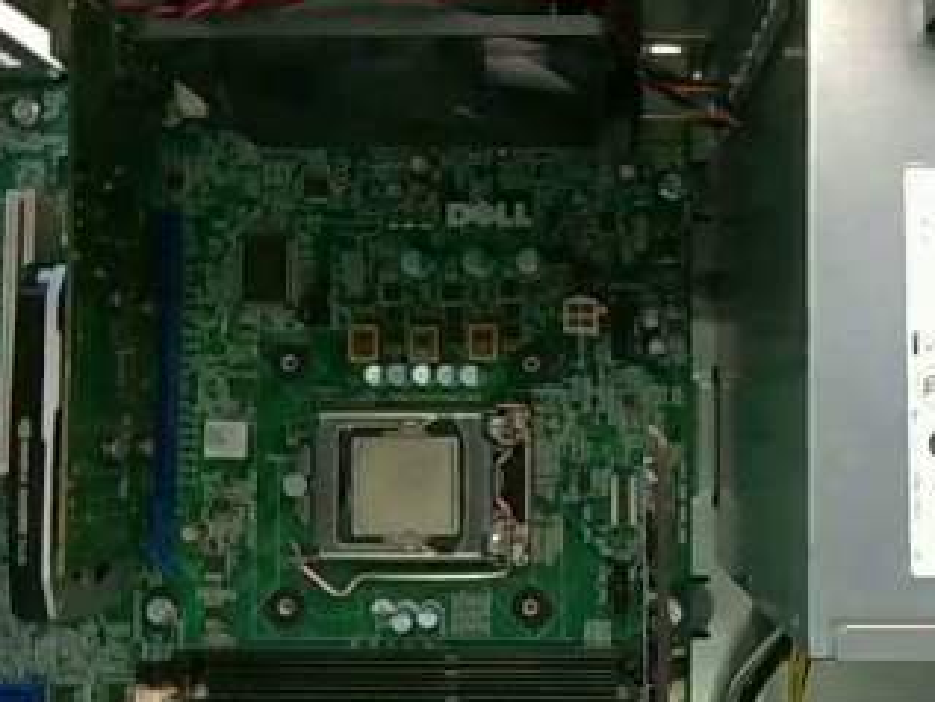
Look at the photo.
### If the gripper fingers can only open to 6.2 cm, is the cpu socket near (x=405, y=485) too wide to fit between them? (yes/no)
no

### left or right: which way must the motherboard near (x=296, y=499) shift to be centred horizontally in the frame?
right

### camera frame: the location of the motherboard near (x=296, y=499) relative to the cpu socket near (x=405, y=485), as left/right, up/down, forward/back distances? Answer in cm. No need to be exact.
3 cm to the left, then 0 cm down, then 0 cm forward

